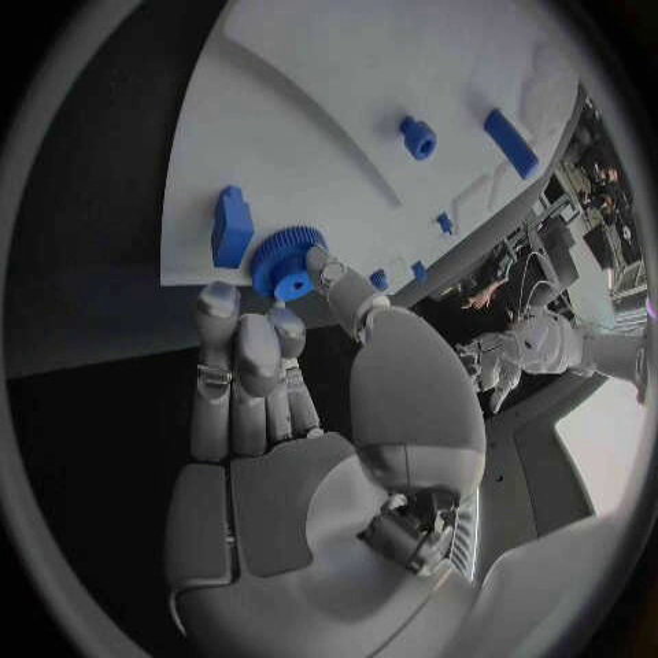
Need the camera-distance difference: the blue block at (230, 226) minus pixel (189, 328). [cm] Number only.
-9.8
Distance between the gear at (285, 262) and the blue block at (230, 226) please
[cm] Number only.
5.6
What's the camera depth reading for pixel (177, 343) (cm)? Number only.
16.8
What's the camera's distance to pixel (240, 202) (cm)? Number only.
6.9
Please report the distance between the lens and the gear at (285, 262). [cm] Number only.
11.5
